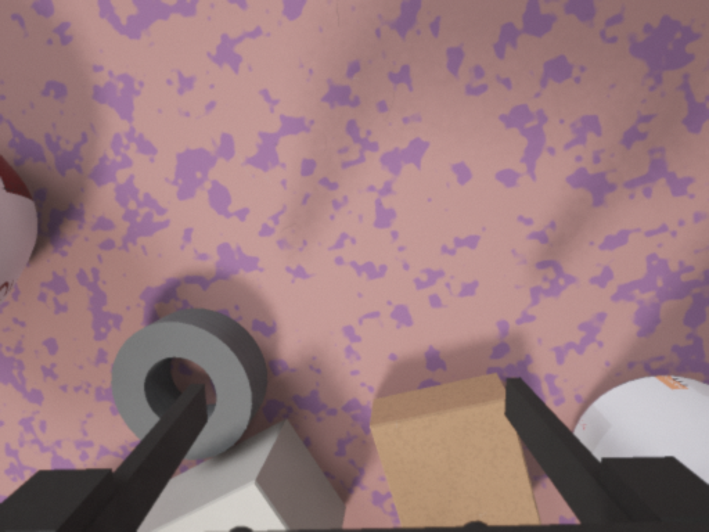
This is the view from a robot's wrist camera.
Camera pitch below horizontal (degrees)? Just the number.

77

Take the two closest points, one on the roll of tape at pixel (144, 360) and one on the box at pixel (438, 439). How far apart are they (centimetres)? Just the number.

5

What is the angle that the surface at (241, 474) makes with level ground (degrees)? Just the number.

90

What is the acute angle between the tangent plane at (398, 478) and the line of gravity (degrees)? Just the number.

90

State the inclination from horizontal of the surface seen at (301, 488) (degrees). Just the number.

90

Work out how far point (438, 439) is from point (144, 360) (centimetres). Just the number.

12

